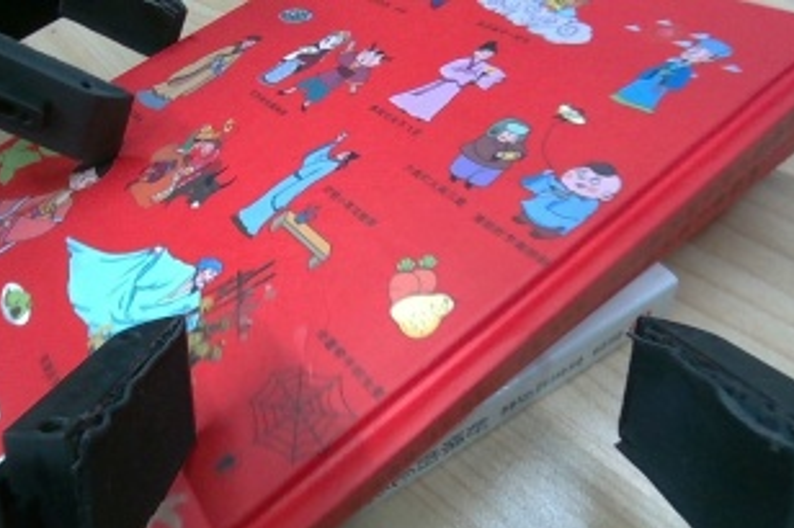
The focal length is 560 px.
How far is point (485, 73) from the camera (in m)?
0.15
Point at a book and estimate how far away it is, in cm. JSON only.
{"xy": [594, 341], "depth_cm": 12.5}
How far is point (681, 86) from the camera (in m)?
0.13
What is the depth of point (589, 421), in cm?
12.7
